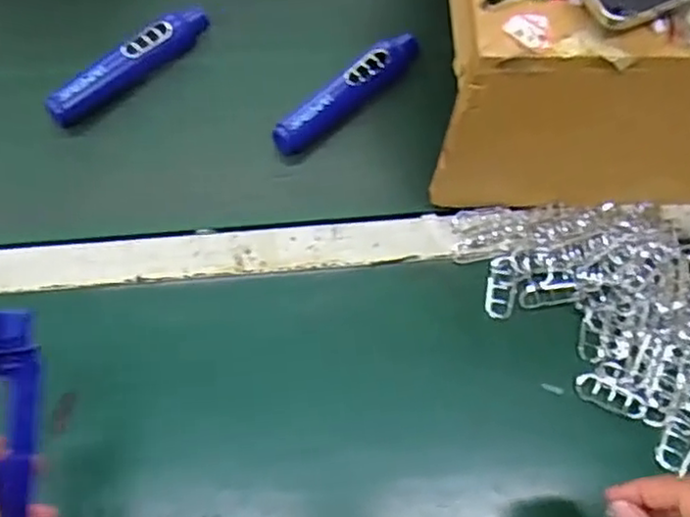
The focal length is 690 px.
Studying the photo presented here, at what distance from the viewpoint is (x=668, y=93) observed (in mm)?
473

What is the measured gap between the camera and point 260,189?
83.5 centimetres

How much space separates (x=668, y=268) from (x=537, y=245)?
107 millimetres

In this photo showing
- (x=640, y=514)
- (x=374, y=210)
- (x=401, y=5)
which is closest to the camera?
(x=640, y=514)

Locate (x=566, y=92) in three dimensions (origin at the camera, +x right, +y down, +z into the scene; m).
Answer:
(0.149, -0.111, 0.460)

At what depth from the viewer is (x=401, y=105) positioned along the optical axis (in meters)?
0.758

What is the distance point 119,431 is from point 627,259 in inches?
17.08

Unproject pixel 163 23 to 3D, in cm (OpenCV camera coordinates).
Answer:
(-17.4, -22.4, 65.4)

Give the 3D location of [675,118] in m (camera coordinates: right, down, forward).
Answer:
(0.254, -0.107, 0.527)

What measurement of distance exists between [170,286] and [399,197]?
35.8 centimetres

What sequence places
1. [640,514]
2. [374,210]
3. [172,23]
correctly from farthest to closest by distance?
[374,210], [172,23], [640,514]

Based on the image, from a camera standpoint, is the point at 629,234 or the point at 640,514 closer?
the point at 640,514

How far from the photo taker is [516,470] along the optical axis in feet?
1.773

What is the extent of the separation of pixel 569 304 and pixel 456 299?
0.094 metres

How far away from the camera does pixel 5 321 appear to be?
15.35 inches

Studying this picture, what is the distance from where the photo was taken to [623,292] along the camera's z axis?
1.850 feet

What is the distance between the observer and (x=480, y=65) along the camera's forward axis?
1.396ft

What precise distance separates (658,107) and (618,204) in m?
0.139

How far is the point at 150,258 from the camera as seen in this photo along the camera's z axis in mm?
581

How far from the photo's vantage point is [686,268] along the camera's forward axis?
1.861ft

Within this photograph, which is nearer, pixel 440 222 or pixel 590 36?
pixel 590 36

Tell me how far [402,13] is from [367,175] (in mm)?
185
